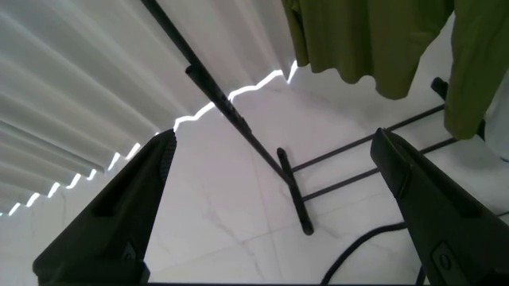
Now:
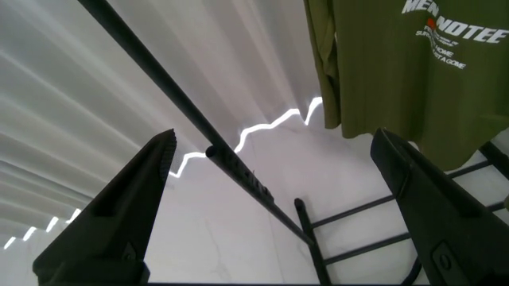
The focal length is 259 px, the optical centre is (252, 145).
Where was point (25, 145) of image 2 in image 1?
[24, 107]
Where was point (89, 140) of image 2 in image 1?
[85, 102]
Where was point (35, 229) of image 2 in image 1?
[38, 196]
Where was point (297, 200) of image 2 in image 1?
[279, 149]
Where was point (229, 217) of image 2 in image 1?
[219, 170]
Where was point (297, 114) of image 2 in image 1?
[281, 74]
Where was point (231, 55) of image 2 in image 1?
[214, 15]
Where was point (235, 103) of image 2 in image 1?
[221, 65]
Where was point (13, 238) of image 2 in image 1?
[18, 204]
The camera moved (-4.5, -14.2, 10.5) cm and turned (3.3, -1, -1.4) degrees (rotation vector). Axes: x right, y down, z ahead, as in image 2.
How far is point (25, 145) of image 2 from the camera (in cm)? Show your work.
In image 1: (24, 107)
Lens distortion: too large to triangulate
Depth: about 115.6 cm
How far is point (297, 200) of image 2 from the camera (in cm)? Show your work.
In image 1: (279, 149)
Lens distortion: small
Corrected for the turn = (279, 149) rotated by (-3.3, 1, 1.4) degrees = (283, 165)
Disparity in y = 165 - 200 = -35 px
Pixels from centre = 165 - 145 = 20 px
Depth = (focal length * move down - pixels from centre * move ahead) / disparity = (259 * (-14.2) - 20 * 10.5) / (-35) = (-3677.8 - 210) / (-35) = -3887.8 / (-35) = 111.1 cm
